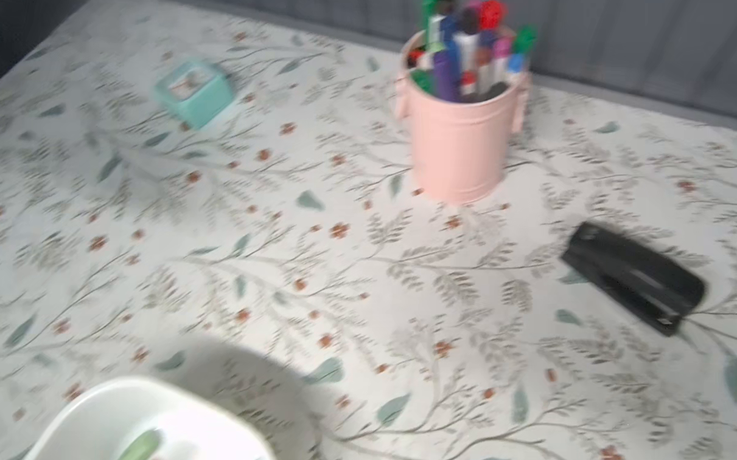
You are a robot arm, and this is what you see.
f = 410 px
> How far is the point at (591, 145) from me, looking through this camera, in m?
0.414 m
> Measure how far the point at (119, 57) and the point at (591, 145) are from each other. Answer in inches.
23.3 in
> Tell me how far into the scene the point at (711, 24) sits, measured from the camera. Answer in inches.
14.4 in
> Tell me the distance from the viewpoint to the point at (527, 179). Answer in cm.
40.3 cm
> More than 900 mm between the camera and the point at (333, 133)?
no
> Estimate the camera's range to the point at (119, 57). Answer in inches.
23.1 in
